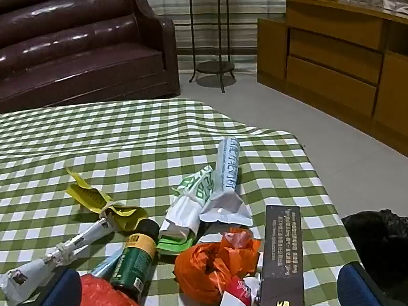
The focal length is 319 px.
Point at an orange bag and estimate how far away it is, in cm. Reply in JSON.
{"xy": [217, 265], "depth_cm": 19.3}
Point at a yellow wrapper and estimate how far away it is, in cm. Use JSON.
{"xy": [101, 201], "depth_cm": 27.5}
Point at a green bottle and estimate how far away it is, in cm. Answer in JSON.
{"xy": [134, 260], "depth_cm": 20.7}
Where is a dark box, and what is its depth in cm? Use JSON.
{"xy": [281, 281], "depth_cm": 15.1}
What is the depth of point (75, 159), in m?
0.35
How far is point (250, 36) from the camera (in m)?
2.19
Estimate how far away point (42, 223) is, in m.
0.27
